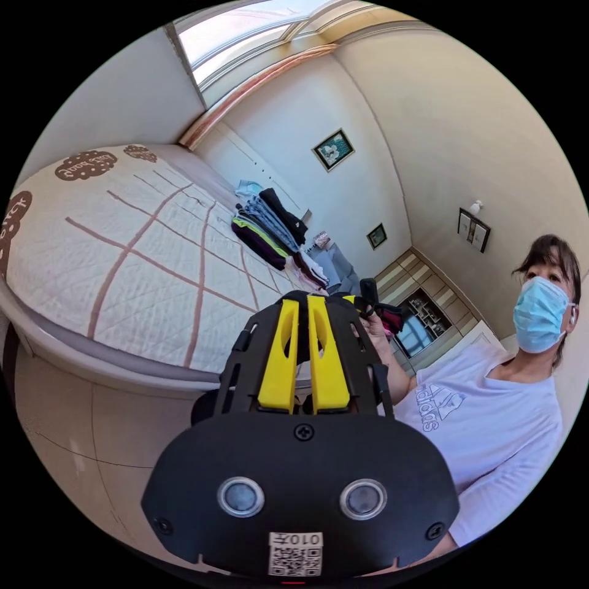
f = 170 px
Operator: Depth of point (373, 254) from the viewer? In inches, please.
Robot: About 171.2 in.
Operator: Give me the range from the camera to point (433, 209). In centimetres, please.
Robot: About 273.1 cm.
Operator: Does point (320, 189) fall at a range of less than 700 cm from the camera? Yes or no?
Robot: Yes.
